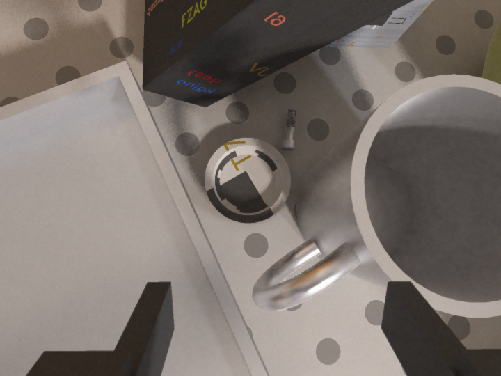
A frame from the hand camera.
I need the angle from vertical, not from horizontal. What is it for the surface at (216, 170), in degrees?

34

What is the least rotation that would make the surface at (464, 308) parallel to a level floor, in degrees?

0

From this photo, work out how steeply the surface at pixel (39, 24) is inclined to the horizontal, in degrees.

0

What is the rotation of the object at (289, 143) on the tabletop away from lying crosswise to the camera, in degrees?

84

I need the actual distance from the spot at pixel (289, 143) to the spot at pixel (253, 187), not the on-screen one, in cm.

4

